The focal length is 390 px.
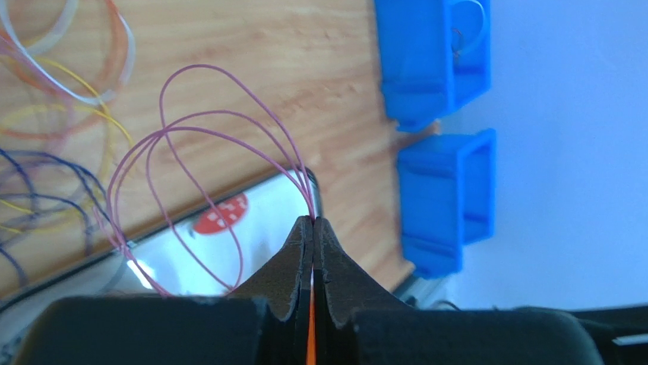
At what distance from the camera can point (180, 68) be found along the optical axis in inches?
13.66

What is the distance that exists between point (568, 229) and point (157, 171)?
0.731 meters

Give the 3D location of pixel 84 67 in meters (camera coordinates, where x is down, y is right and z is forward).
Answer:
(-0.088, -0.184, 0.288)

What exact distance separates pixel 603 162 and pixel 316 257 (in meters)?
0.736

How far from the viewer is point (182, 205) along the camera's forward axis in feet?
1.207

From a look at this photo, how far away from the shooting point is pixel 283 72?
17.40 inches

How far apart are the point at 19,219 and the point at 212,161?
6.49 inches

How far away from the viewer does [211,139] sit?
0.383 m

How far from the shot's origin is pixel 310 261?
9.8cm

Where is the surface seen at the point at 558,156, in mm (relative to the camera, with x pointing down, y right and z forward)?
(-47, 424, 702)

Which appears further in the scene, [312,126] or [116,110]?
[312,126]

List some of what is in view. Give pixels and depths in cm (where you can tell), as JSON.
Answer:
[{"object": "cables", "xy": [28, 157]}, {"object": "tray", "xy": [273, 209], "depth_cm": 45.4}]

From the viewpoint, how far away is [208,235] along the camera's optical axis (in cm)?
39.2

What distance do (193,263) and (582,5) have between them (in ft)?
2.235

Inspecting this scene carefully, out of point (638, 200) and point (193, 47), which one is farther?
point (638, 200)

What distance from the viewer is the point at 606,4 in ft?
1.920

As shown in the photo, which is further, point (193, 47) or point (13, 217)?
point (193, 47)

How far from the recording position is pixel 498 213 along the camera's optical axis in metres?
0.813
